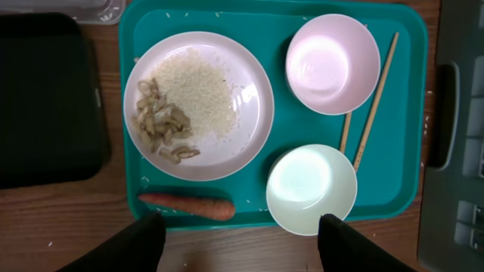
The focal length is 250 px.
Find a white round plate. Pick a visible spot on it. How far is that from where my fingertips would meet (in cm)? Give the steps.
Where the fingertips would meet: at (240, 223), depth ≈ 9.5 cm
White round plate: at (228, 153), depth ≈ 33.6 cm
Forward = object depth - fingertip depth = 33.6 - 9.5 = 24.1 cm
Right of the fingertips ≈ -1.9 cm
Down from the fingertips ≈ -1.0 cm
Distance = √(forward² + right² + down²) = √(24.1² + (-1.9)² + (-1.0)²) = 24.2 cm
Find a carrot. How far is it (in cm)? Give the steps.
Position in the image: (212, 208)
Edges: (145, 202), (234, 211)
Size in the image = √((234 - 145)² + (211 - 202)²) = 89 px
True size ≈ 11.7 cm
Distance = focal length · true size / size in the image = 250 · 11.7 / 89 = 32.9 cm
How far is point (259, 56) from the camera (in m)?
0.330
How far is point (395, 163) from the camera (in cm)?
36.9
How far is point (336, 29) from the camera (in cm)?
30.9
